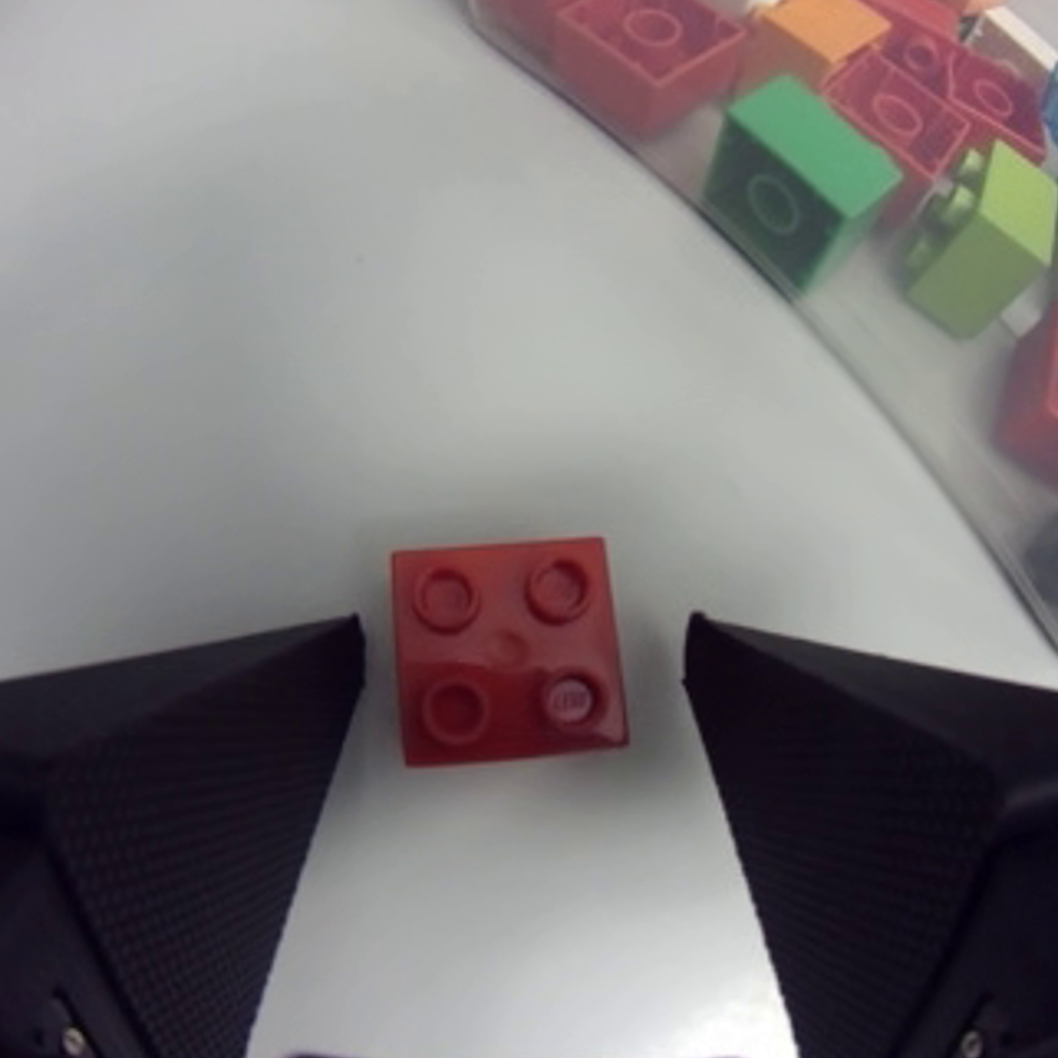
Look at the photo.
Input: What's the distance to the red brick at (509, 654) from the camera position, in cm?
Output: 10.1
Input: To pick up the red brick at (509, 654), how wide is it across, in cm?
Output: 3.2
